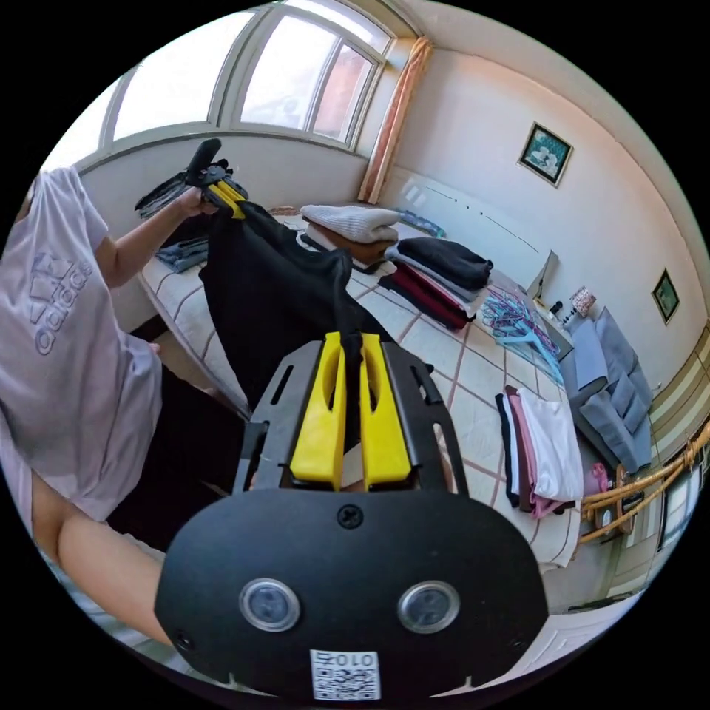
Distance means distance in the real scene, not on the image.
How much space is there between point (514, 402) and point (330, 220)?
0.843 metres

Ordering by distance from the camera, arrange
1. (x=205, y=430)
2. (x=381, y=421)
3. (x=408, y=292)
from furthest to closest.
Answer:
(x=408, y=292) > (x=205, y=430) > (x=381, y=421)

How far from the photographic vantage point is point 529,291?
1.577 metres

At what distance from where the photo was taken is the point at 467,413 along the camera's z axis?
44.9 centimetres

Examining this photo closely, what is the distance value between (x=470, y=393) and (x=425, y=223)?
190.5cm

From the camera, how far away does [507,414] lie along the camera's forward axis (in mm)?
444

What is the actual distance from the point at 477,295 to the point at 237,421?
0.687m

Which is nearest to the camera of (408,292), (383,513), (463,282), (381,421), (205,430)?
(383,513)

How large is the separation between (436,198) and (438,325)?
194.1cm

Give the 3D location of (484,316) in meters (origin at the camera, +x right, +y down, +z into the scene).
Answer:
(0.598, -0.217, 0.824)

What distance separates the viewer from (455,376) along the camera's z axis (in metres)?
0.519

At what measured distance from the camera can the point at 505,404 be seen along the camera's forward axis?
0.464 meters

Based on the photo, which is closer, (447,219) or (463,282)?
(463,282)

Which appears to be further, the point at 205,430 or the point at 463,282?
the point at 463,282

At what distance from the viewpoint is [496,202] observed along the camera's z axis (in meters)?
1.339

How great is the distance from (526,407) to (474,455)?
0.611 feet

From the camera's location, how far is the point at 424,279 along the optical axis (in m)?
0.615

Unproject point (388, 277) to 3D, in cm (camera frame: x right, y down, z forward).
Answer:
(12.8, -31.5, 71.6)

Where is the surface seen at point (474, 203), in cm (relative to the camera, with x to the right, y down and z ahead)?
(119.5, -158.7, 146.5)

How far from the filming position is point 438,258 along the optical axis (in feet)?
1.766

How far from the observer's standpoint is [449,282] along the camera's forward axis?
539mm

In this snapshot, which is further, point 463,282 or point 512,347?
point 512,347

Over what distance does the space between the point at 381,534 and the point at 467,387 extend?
553mm
